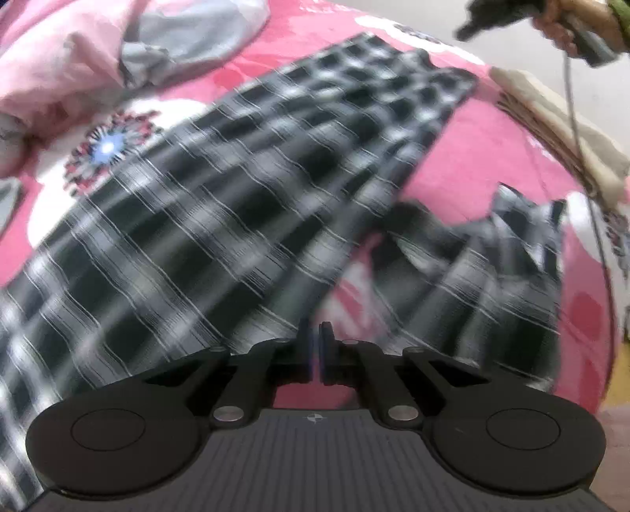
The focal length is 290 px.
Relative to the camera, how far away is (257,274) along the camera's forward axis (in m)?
0.17

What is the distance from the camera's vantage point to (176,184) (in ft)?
0.68

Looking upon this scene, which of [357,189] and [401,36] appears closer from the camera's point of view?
[357,189]

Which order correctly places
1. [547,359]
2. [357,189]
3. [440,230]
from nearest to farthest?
[547,359], [440,230], [357,189]

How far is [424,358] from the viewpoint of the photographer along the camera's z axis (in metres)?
0.09

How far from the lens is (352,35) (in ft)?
1.27

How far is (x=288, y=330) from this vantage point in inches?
6.30

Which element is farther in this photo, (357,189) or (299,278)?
(357,189)

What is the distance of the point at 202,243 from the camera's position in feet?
0.60

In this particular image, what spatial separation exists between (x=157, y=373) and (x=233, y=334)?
0.09 meters

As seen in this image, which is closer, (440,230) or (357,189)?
(440,230)

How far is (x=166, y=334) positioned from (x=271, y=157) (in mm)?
154

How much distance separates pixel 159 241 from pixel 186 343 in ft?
0.25

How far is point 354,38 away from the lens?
0.37m

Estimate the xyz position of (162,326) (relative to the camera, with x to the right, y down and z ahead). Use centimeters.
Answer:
(-9.3, 4.1, 15.5)

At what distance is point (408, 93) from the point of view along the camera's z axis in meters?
0.29

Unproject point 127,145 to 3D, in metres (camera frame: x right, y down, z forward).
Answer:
(-0.196, -0.115, 0.237)

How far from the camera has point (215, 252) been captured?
0.18 metres

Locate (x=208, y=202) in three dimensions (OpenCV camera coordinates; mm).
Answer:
(-80, -40, 199)

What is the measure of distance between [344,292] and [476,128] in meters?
0.26

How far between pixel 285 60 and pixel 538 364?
0.41 m

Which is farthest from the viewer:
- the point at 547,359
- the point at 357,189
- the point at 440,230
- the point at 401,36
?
the point at 401,36

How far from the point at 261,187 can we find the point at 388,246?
0.10 metres
